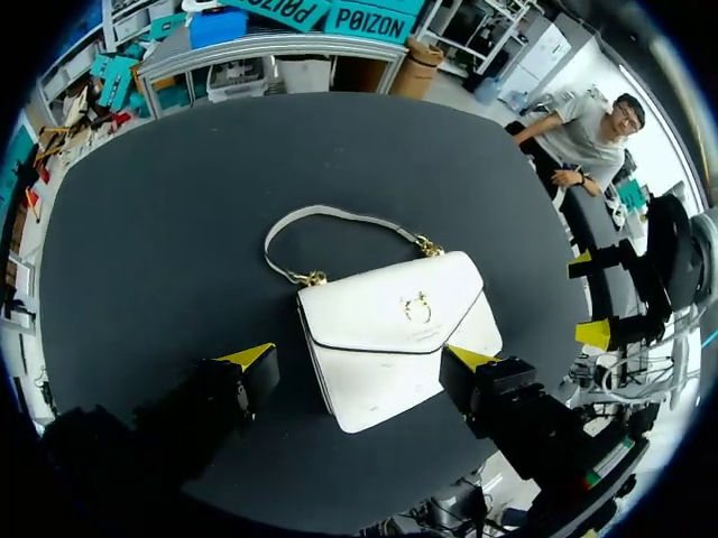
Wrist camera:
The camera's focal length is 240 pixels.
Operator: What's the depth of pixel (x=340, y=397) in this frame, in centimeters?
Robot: Around 17.3cm.
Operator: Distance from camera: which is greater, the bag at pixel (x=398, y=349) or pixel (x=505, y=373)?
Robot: The bag at pixel (x=398, y=349).
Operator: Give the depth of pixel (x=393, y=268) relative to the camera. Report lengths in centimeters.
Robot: Around 22.7cm.
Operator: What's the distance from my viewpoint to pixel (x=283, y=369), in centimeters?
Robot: Around 21.6cm.
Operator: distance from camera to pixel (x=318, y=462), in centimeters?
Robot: Around 19.0cm.
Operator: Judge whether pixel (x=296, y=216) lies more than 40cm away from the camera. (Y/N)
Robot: N.
